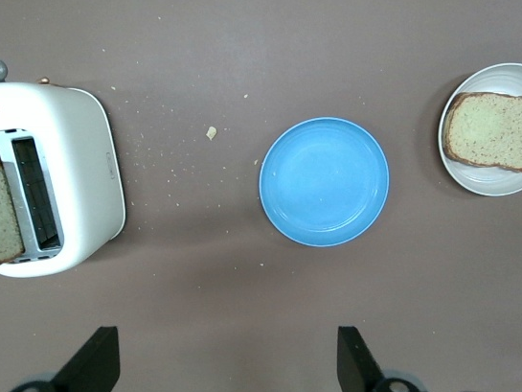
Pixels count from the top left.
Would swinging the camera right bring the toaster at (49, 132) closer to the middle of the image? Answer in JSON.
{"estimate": "no"}
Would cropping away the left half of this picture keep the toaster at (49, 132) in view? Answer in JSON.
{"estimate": "no"}
